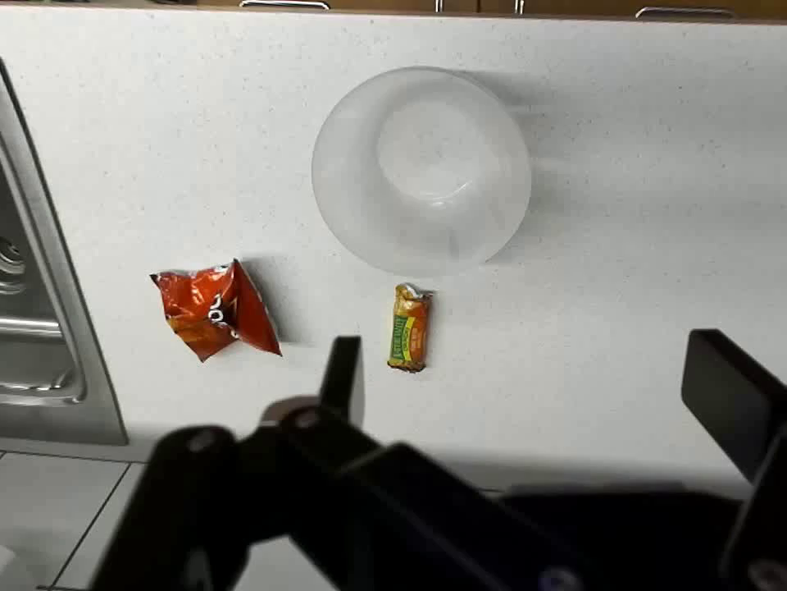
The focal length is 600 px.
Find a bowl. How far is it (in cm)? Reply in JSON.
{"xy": [344, 180], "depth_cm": 57.0}
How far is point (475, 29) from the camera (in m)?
0.544
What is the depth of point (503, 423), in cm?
78.8
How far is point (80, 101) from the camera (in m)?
0.613
